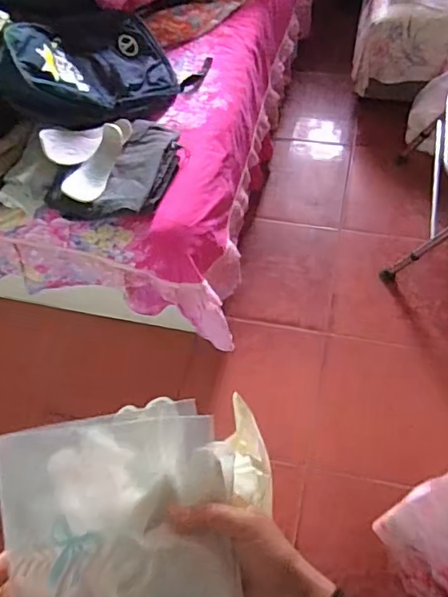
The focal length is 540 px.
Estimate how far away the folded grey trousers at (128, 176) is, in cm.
128.6
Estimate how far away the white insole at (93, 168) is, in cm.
126.2
